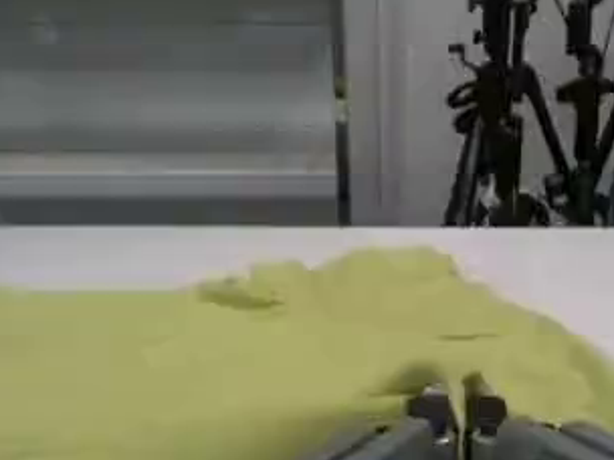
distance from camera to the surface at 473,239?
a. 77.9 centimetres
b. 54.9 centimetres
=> b.
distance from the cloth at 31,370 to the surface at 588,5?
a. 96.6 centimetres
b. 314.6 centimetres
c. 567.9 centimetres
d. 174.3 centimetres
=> a.
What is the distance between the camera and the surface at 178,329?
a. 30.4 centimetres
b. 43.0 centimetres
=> b.
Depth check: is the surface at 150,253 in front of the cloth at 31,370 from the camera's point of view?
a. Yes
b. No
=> b.
